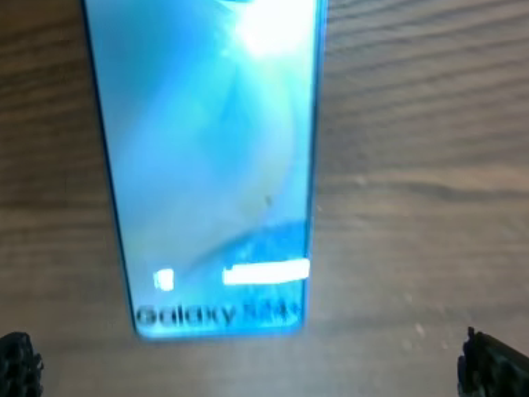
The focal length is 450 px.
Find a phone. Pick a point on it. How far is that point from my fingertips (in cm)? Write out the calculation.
Where the fingertips would meet: at (232, 359), depth ≈ 9.5 cm
Phone: at (203, 18), depth ≈ 13.6 cm
Forward = object depth − fingertip depth = 13.6 − 9.5 = 4.1 cm
Right of the fingertips ≈ -0.9 cm
Down from the fingertips ≈ -8.9 cm
Total distance = √(forward² + right² + down²) = √(4.1² + (-0.9)² + (-8.9)²) = 9.8 cm
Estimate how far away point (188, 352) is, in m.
0.208
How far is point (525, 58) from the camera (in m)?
0.157
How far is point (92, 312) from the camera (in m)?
0.195
